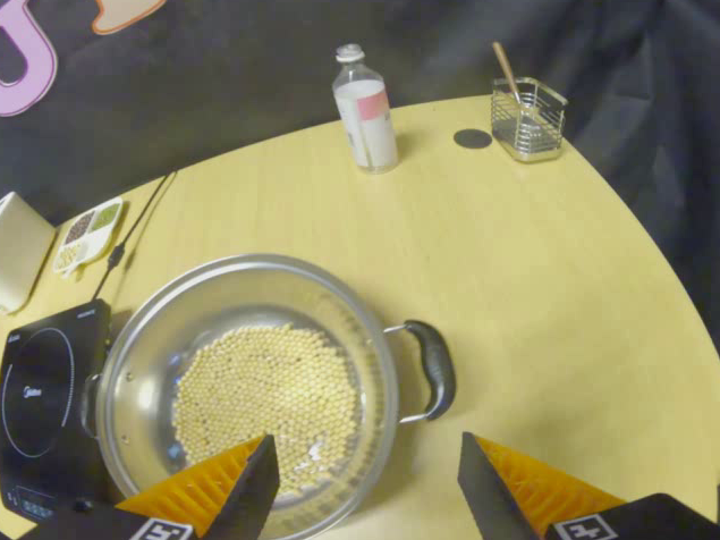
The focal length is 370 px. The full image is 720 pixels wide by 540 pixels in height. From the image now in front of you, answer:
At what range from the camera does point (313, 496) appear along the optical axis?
9.15 inches

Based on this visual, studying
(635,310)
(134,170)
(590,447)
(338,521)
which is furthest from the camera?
(134,170)

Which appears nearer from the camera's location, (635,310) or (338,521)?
(338,521)

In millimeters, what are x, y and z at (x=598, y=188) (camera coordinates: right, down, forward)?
(294, -120, 373)

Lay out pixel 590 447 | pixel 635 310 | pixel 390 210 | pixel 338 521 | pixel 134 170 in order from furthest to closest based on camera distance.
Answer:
1. pixel 134 170
2. pixel 390 210
3. pixel 635 310
4. pixel 590 447
5. pixel 338 521

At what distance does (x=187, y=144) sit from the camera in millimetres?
540

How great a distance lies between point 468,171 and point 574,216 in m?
0.14

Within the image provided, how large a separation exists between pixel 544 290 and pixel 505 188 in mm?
159

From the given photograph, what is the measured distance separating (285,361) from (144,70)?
20.13 inches

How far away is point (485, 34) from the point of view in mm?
425

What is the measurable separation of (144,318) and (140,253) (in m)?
0.22

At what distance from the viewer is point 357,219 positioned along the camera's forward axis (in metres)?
0.41

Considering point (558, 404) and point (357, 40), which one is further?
point (357, 40)

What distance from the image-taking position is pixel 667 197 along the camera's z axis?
577 mm

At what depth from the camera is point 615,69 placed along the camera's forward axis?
460 millimetres

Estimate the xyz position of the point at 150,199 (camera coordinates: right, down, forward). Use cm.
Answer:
(-36.5, -14.6, 54.9)

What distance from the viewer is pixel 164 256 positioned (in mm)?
451

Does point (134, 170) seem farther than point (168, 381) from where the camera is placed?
Yes

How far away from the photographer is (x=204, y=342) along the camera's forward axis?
338 millimetres

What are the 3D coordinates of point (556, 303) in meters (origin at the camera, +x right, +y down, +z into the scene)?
(0.183, 0.033, 0.303)

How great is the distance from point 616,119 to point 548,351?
24.64 inches

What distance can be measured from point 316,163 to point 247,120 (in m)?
0.16

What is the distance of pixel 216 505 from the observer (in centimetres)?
8.1
